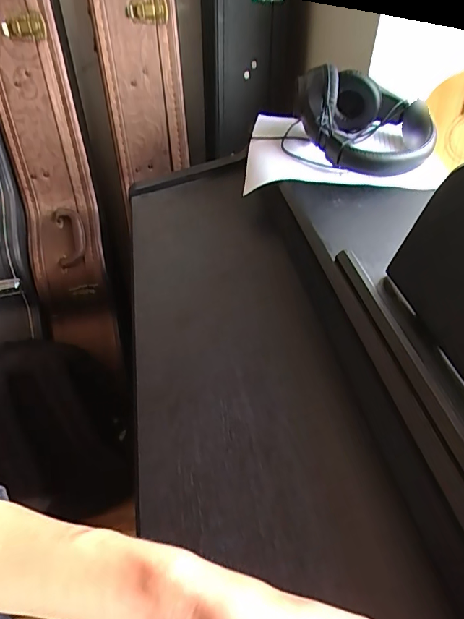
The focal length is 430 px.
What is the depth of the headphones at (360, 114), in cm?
58.4
